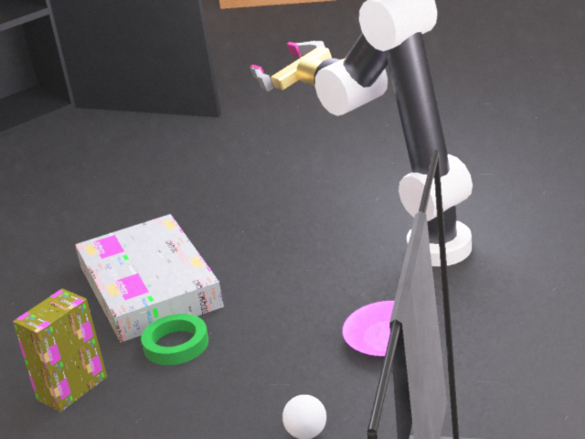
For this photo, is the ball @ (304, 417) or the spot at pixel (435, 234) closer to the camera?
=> ball @ (304, 417)
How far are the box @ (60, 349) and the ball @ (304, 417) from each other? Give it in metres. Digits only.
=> 0.41
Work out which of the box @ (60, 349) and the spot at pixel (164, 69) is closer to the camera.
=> box @ (60, 349)
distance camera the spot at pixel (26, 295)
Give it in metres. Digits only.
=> 2.14
